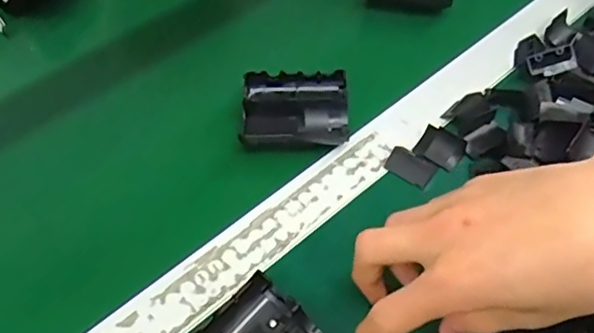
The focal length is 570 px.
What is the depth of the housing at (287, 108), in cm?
42.6
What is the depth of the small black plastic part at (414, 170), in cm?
40.5
